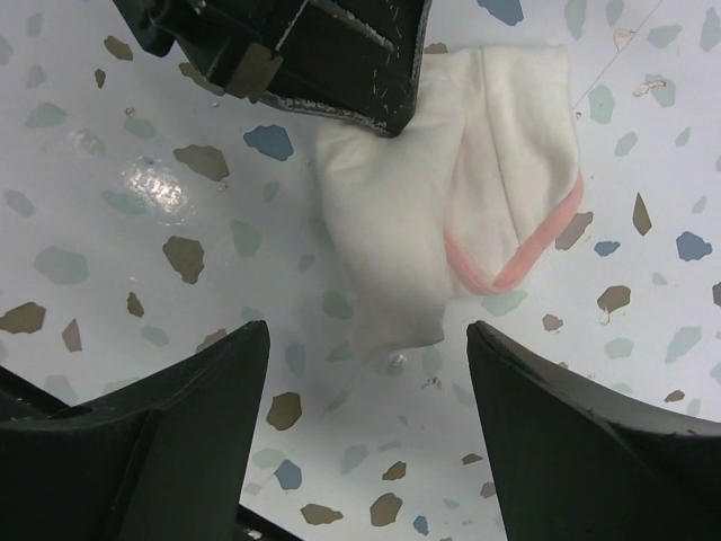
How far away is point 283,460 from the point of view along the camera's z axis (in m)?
0.200

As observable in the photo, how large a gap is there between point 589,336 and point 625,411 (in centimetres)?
13.9

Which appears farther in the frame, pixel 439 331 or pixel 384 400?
pixel 384 400

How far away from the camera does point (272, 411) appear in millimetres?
194

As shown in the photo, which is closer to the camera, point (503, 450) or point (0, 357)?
point (503, 450)

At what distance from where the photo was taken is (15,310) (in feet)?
0.568

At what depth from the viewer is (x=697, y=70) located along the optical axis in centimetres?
18.2

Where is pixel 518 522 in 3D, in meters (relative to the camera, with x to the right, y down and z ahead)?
(0.034, 0.056, 0.100)

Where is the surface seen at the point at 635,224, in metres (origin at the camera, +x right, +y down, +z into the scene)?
(0.117, -0.023, 0.194)

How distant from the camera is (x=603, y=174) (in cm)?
18.7

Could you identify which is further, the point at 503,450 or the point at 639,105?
the point at 639,105

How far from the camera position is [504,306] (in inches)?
7.68

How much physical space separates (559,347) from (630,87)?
0.375 feet

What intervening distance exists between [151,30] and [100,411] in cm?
6.5

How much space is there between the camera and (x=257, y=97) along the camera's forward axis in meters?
0.078

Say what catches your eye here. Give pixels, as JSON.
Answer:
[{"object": "underwear", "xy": [451, 192]}]

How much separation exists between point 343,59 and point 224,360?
8.2cm

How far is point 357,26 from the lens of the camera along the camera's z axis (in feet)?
0.361
